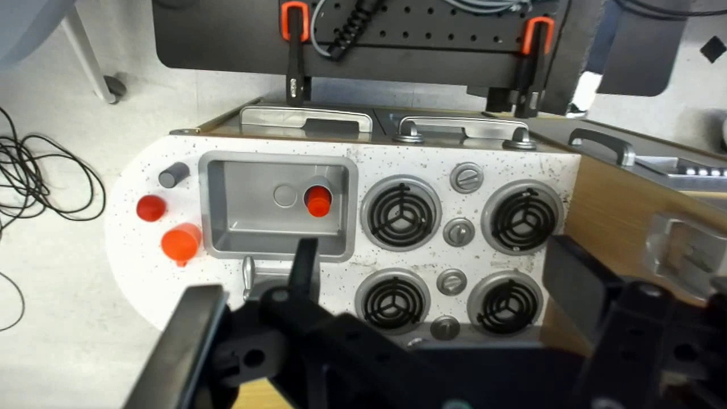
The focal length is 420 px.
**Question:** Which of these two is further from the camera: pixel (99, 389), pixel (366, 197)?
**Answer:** I'd go with pixel (99, 389).

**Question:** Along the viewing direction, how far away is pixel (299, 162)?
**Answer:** Depth: 66.3 cm.

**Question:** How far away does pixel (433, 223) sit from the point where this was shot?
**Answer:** Around 69.0 cm.

